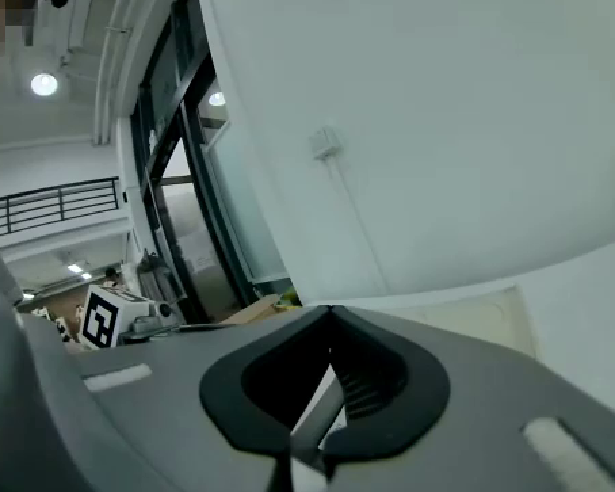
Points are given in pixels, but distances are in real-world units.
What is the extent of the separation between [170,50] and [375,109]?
3.51m

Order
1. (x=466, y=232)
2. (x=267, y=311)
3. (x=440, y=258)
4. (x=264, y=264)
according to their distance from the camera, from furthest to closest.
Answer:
(x=264, y=264) > (x=267, y=311) > (x=440, y=258) > (x=466, y=232)

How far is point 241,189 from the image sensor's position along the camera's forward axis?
4.827 ft

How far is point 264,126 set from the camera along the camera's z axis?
28.30 inches

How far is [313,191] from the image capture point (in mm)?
682

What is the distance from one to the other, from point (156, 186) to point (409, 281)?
3.48 meters

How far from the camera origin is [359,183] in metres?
0.58

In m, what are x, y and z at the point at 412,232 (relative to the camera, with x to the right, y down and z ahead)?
(0.295, -0.031, 0.532)

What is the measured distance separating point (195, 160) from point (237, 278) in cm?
107.4

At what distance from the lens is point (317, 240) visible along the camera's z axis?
739 millimetres

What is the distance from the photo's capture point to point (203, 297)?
110.24 inches

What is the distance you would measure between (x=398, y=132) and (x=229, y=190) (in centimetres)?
143.0

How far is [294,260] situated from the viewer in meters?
0.82

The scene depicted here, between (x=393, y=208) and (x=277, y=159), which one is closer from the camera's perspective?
(x=393, y=208)

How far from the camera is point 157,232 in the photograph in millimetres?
3105

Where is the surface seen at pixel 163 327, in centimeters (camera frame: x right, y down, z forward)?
(-17.4, 10.3, 22.4)

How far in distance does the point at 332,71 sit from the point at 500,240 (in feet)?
2.29

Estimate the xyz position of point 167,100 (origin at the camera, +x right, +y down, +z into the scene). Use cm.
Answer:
(-201.5, -188.2, 212.1)

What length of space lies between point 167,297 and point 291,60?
317.7 centimetres

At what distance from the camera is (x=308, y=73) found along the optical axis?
542mm

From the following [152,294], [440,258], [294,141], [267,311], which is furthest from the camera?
[152,294]

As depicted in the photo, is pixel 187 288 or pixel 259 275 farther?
pixel 187 288
